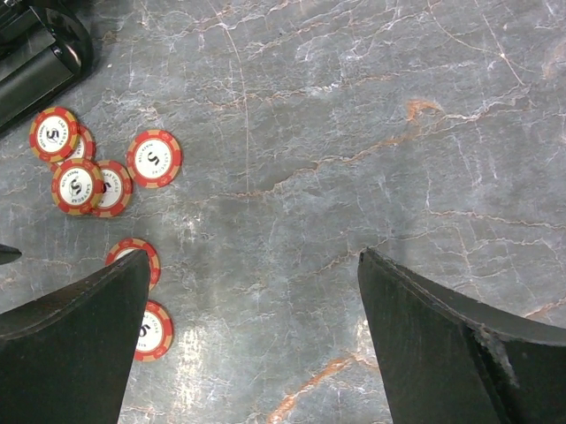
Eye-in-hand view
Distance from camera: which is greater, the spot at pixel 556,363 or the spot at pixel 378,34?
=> The spot at pixel 378,34
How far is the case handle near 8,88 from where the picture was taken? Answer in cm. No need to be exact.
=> About 25 centimetres
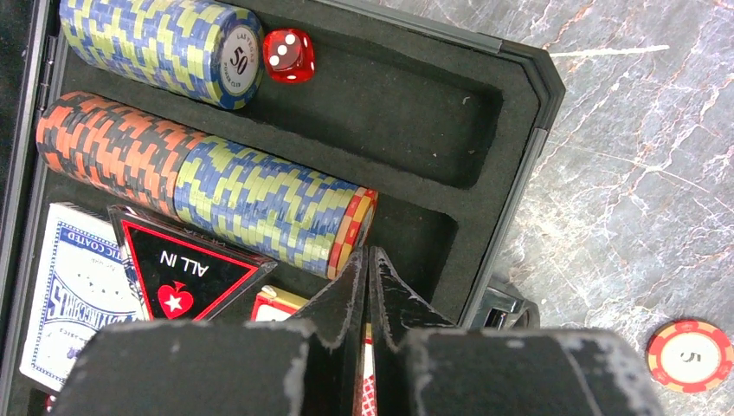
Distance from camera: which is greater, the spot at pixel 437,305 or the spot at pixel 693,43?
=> The spot at pixel 693,43
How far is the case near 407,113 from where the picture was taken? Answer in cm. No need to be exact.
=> About 17 centimetres
